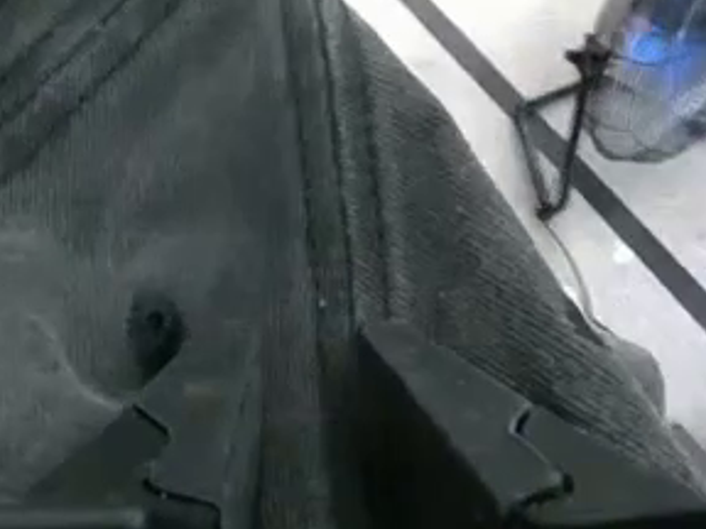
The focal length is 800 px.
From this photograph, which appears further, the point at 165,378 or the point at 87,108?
the point at 87,108

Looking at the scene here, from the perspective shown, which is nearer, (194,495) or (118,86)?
(194,495)

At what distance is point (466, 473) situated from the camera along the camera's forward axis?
7.1 centimetres

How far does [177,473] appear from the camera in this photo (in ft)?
0.209

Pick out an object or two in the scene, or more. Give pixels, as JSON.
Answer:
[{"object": "cloth", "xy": [300, 456]}, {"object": "eyelet", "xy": [150, 334]}]

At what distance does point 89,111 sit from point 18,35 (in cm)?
2.1

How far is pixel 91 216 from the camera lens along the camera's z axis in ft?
0.433

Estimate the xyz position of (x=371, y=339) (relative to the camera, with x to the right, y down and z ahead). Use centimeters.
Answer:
(0.2, 0.9, 9.9)

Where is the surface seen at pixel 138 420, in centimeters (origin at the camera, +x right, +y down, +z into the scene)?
(-2.0, 1.4, 7.3)

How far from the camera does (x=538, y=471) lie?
69 mm

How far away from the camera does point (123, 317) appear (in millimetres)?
125

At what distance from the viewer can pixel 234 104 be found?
0.460 ft

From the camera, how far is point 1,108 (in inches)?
5.17

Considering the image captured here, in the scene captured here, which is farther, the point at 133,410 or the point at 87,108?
the point at 87,108

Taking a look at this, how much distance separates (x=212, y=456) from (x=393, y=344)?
0.034 metres

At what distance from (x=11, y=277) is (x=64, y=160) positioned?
24 mm

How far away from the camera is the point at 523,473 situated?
2.69 inches

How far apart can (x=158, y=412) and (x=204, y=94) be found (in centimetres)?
8.1
